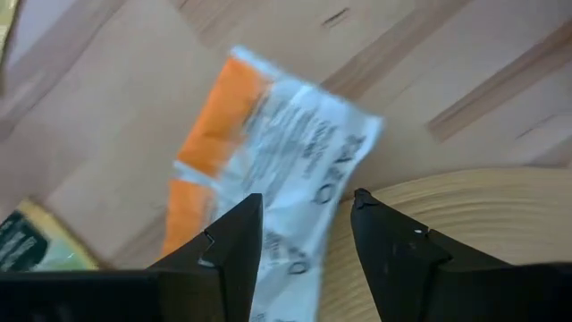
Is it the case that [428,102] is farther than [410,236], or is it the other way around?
[428,102]

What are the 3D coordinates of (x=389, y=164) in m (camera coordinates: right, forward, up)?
(0.050, 0.139, -0.002)

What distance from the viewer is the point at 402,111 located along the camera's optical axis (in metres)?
0.13

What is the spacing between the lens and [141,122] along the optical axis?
0.14 meters

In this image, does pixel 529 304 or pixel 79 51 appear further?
pixel 79 51

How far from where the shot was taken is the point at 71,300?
33 millimetres

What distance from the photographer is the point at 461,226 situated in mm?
142

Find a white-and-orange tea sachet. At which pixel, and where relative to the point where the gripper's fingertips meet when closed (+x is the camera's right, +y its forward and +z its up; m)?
(286, 189), offset (-0.010, 0.024, 0.005)

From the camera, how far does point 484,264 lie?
0.06 m

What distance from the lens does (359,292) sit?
0.15m

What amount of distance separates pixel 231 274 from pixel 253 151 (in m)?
0.08

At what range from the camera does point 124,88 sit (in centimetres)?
14.1

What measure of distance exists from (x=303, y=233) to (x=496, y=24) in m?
0.12

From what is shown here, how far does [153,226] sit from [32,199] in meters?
0.07

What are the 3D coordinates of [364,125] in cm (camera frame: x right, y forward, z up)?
(3.5, 12.8, 1.5)

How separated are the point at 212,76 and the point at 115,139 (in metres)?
0.06

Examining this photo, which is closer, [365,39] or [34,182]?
[365,39]

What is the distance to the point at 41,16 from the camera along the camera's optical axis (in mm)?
136
